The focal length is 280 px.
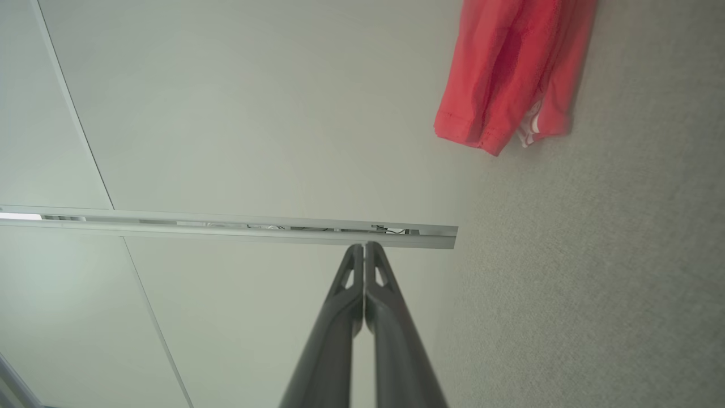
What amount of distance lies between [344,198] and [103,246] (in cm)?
61.7

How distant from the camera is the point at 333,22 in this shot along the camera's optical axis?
0.498 meters

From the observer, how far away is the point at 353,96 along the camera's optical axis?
1.784ft

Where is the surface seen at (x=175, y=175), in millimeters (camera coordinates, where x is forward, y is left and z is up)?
(605, 407, 56)

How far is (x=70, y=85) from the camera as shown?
53.6cm

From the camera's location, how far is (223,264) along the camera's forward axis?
0.679m

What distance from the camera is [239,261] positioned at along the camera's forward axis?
2.216ft

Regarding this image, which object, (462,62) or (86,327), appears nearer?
(462,62)

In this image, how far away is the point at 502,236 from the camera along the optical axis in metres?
0.298

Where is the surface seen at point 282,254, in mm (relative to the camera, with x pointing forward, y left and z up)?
(666, 187, -125)

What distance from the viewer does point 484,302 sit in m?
0.326

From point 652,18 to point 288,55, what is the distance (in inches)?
20.07

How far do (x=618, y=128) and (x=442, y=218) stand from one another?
482 millimetres

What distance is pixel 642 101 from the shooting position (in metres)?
0.144

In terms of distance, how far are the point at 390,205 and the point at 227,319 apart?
539mm

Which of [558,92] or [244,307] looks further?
[244,307]

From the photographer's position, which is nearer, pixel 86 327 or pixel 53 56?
pixel 53 56

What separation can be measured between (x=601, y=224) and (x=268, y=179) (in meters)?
0.561

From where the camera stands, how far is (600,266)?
0.165 meters

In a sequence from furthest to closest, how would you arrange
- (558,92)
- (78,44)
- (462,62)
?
(78,44) > (462,62) > (558,92)

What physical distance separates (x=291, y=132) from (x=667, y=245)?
0.551 m

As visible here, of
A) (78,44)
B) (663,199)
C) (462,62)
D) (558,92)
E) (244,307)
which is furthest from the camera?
(244,307)

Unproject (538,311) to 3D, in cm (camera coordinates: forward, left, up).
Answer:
(22.4, -14.4, -8.9)
